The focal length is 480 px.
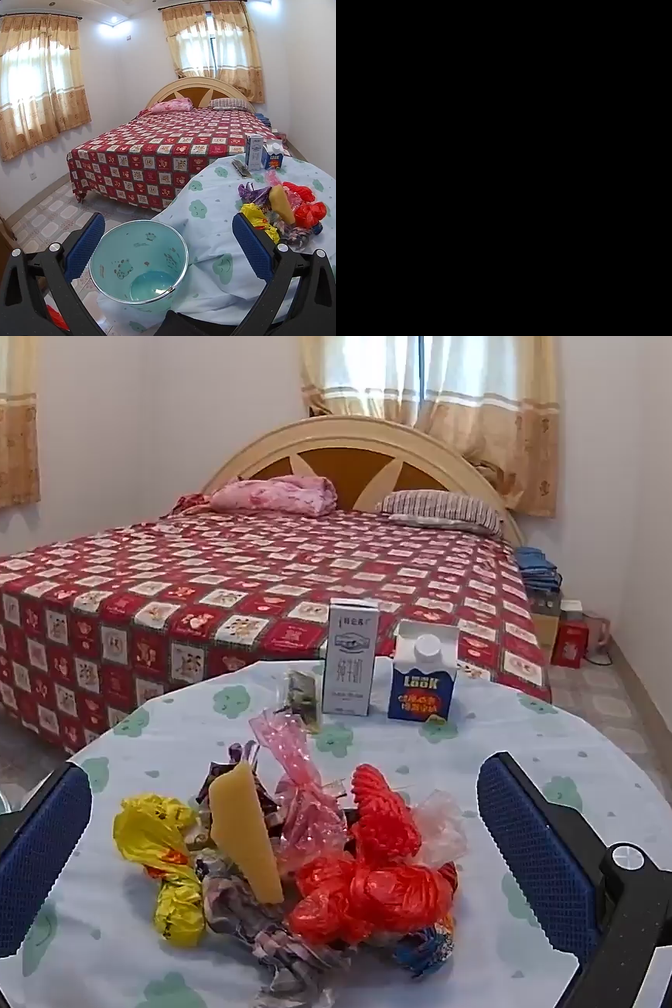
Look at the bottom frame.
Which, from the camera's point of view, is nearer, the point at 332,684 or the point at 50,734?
the point at 332,684

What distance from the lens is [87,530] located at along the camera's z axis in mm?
2598

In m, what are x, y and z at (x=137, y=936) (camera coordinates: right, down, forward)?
(-0.118, 0.171, 0.249)

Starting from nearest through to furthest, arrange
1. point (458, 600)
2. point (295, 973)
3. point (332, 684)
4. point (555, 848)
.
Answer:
point (555, 848) → point (295, 973) → point (332, 684) → point (458, 600)

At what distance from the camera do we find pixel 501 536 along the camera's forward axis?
240.0 centimetres

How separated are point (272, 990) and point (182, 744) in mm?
290

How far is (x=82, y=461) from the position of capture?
2383mm

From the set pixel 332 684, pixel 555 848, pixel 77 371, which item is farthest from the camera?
pixel 77 371

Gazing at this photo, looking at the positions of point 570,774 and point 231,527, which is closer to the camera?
point 570,774

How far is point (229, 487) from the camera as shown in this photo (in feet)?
7.846

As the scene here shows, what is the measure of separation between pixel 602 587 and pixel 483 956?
2.631m

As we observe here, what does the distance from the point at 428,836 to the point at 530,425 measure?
8.282ft

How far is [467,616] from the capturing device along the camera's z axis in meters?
0.953

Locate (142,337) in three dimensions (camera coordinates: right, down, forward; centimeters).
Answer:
(-127.4, -228.4, 248.9)

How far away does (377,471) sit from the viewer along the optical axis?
8.208ft

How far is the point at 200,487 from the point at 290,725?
295.1 centimetres

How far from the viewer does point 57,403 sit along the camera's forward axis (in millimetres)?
2061

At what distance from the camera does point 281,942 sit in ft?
0.811

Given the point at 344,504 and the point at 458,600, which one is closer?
the point at 458,600

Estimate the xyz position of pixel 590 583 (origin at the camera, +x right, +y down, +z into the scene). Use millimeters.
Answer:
(1462, -460, 2407)

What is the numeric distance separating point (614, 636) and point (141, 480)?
3191 mm

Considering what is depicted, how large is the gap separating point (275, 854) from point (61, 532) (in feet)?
9.195

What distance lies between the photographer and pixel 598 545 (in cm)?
231.0
